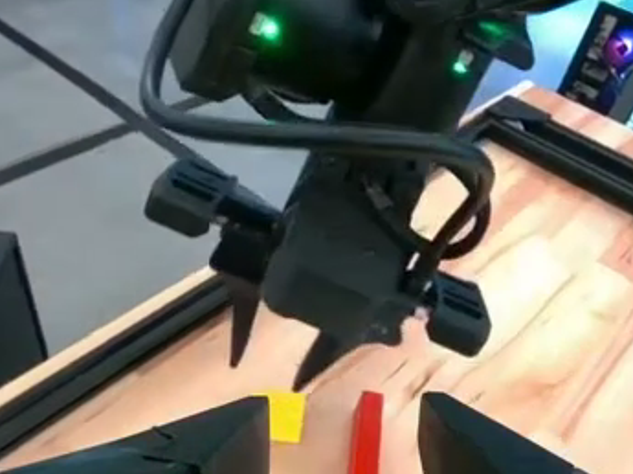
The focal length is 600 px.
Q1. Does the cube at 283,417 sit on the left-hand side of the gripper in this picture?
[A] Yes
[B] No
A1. [A]

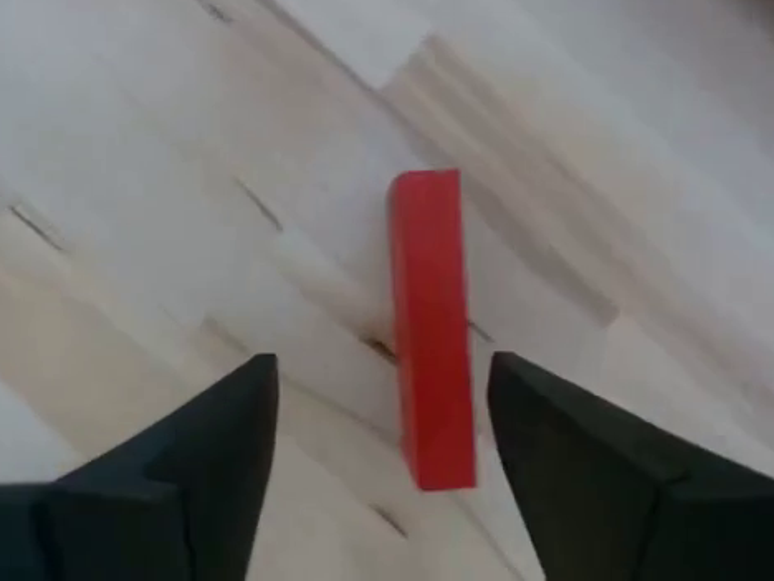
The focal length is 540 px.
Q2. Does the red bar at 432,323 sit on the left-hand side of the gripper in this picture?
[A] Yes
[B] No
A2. [B]

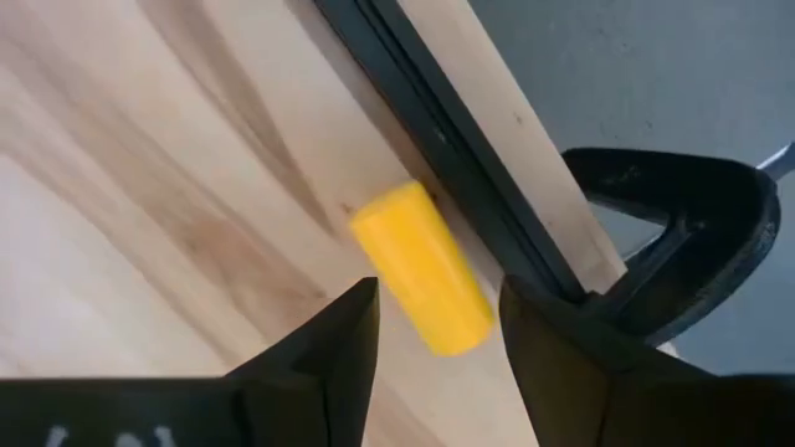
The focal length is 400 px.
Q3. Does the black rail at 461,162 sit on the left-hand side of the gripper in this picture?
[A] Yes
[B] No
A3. [B]

